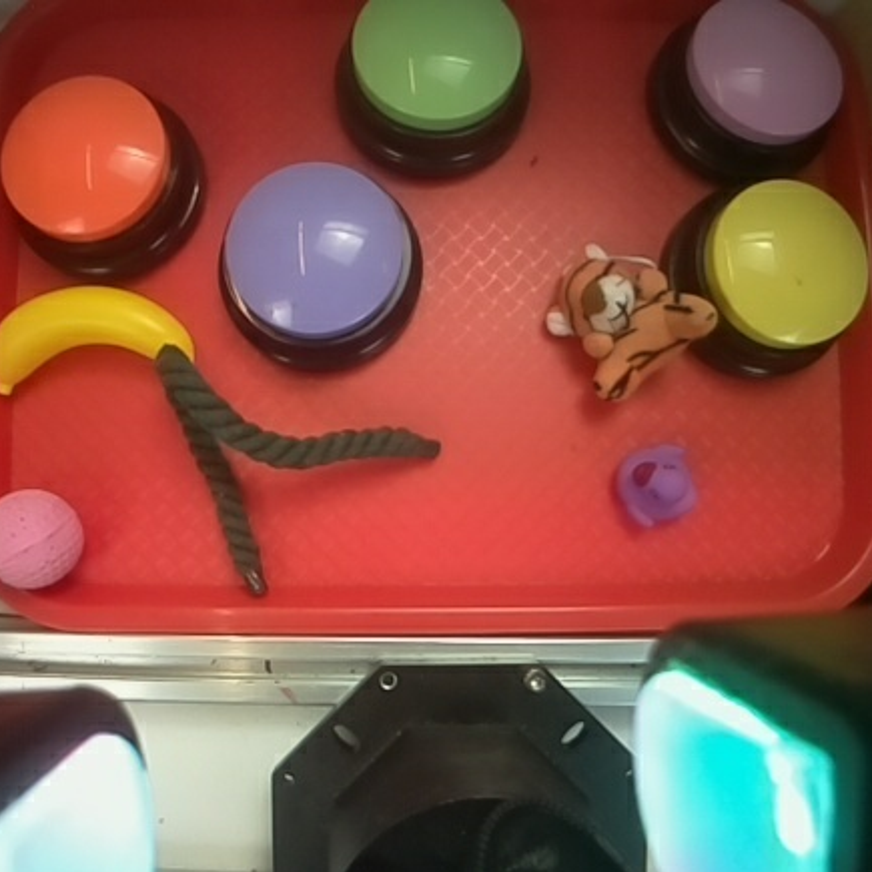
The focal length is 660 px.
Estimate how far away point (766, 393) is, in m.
0.296
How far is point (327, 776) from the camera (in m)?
0.267
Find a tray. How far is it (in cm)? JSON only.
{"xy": [458, 560], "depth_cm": 29.1}
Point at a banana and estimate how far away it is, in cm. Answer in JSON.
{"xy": [87, 325], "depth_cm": 27.5}
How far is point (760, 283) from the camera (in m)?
0.269
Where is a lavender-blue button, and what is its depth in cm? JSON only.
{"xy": [319, 253], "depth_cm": 25.9}
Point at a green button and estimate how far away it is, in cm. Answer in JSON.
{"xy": [438, 61], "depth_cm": 26.9}
